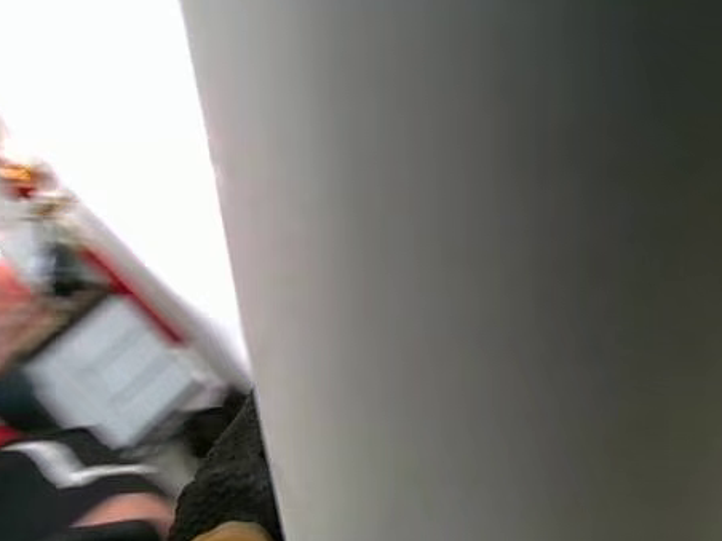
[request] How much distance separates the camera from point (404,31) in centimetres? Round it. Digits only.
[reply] 4
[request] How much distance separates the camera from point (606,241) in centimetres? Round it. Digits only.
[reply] 4
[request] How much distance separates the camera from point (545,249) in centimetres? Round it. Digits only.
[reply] 4
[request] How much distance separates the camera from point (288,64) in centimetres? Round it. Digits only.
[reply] 4
